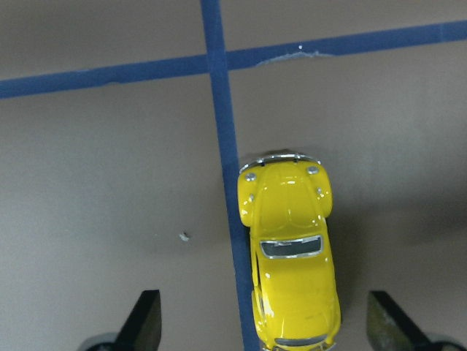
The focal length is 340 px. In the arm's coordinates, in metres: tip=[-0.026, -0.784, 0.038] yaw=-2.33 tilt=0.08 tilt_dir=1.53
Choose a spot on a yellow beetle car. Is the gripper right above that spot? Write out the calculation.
Yellow beetle car: pixel (284, 188)
Going straight down, the gripper lands at: (261, 295)
Gap right in the picture ≈ 0.011 m
Gap up in the picture ≈ 0.051 m
Picture right, in the arm's axes = (cos(yaw), sin(yaw)) = (cos(-2.33), sin(-2.33)) = (-0.688, -0.725)
Picture up, in the arm's axes = (-sin(yaw), cos(yaw)) = (0.725, -0.688)
Move = gap right · picture right + gap up · picture up = 0.011 · (-0.688, -0.725) + 0.051 · (0.725, -0.688) = (0.029, -0.043) m
New position = tip + move = (-0.026, -0.784) + (0.029, -0.043) = (0.003, -0.827) m
Distance to move = √(0.029² + (-0.043)²) = 0.052 m
Lined up (within 0.02 m)? 0.052 ≥ 0.02, so no
